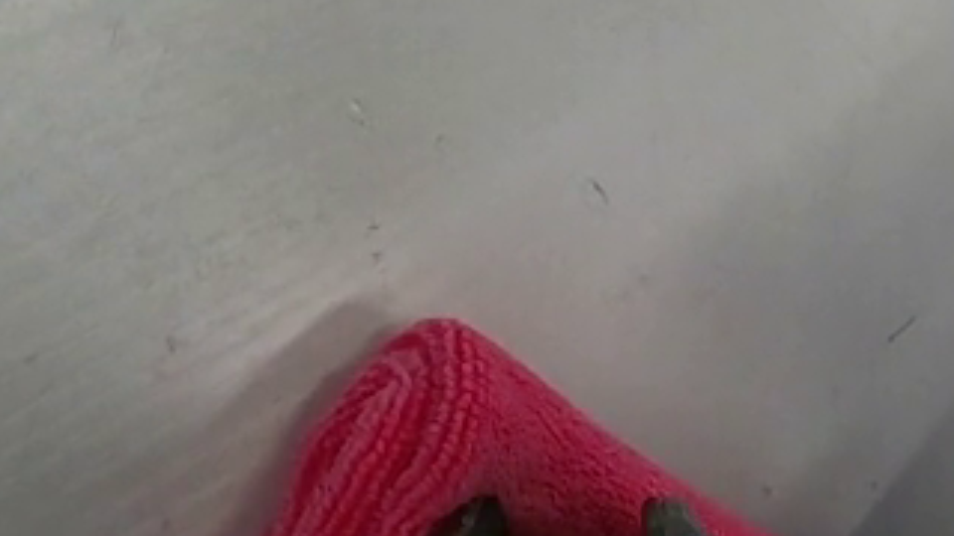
From the hand's current position, the part-rolled pink-red cloth towel at pixel [448, 418] is to the left.
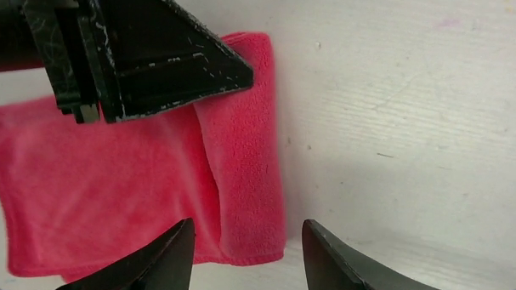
From the hand's current position, the part-rolled pink-red cloth towel at pixel [89, 192] is to the left.
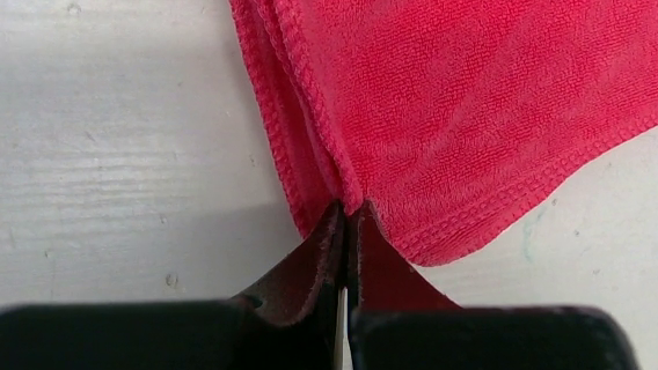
From the hand's current position, the cloth at pixel [461, 22] is to the right.
